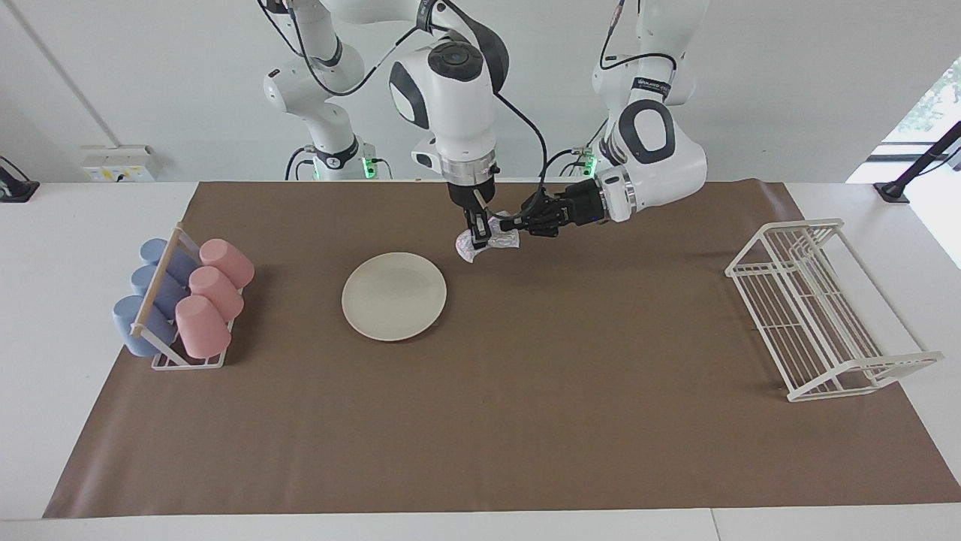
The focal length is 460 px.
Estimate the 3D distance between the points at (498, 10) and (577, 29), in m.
0.278
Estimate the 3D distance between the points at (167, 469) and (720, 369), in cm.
106.3
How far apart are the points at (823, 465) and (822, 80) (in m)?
1.558
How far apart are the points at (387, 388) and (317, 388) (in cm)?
13.5
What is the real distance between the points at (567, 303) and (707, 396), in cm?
33.1
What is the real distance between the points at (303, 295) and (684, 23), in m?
0.908
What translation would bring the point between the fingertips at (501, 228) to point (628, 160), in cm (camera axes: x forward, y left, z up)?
-4.9, -21.4, 11.0
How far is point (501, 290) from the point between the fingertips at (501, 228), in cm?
24.6
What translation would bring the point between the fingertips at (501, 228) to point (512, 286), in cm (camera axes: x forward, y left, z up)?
22.3, -3.4, -11.4
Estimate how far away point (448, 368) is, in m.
0.935
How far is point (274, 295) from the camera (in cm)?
102.6
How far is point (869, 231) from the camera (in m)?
1.185
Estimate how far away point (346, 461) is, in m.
0.828
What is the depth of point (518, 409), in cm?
88.9
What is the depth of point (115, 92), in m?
1.661
